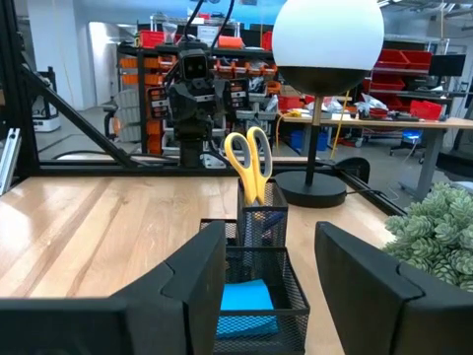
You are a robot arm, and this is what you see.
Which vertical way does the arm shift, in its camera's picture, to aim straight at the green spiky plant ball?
In the wrist camera frame, the gripper points at the green spiky plant ball by going down.
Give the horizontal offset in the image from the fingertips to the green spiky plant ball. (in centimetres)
Laterally, the green spiky plant ball lies away from the gripper tips by 17.7 cm right.
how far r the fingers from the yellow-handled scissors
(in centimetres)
The yellow-handled scissors lie roughly 28.5 cm from the fingertips.
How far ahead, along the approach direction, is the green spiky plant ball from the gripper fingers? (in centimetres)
The forward distance from the fingertips along the tool axis to the green spiky plant ball is 12.7 cm.
